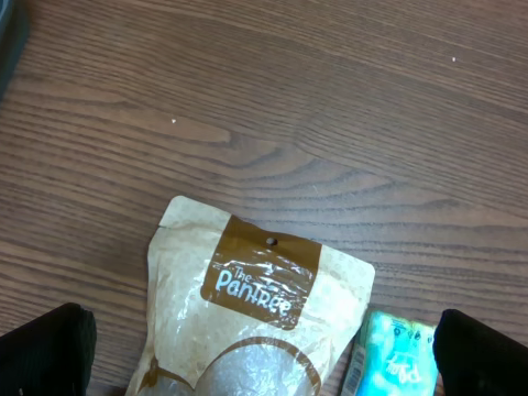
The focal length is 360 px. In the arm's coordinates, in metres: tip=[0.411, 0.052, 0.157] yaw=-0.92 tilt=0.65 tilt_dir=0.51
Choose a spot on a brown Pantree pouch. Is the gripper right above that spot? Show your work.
Brown Pantree pouch: at (250, 297)
Where the gripper would land: (238, 290)
Error right in the picture ≈ 0.008 m
Error up in the picture ≈ -0.005 m
Picture right, in the arm's axes = (cos(yaw), sin(yaw)) = (cos(-0.92), sin(-0.92)) = (0.606, -0.796)
Picture up, in the arm's axes = (-sin(yaw), cos(yaw)) = (0.796, 0.606)
Move = error right × picture right + error up × picture up = 0.008 × (0.606, -0.796) + (-0.005) × (0.796, 0.606) = (0.001, -0.009) m
Goal = tip + move = (0.411, 0.052) + (0.001, -0.009) = (0.412, 0.043) m
Length of the move = √(0.001² + (-0.009)²) = 0.009 m
Lined up (within 0.02 m)? 0.009 < 0.02, so yes
